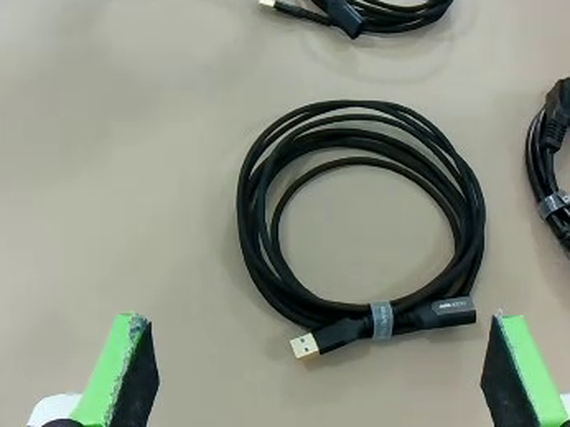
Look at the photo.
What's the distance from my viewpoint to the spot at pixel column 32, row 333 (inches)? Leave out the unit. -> 12.3
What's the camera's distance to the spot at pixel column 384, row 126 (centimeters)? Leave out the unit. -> 39.7
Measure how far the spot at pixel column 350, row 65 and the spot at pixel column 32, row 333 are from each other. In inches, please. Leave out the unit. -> 11.1
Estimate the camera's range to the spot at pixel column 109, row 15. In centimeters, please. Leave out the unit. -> 44.1
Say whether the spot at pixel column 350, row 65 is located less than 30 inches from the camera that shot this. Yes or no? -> Yes
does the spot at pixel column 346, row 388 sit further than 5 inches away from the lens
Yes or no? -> Yes
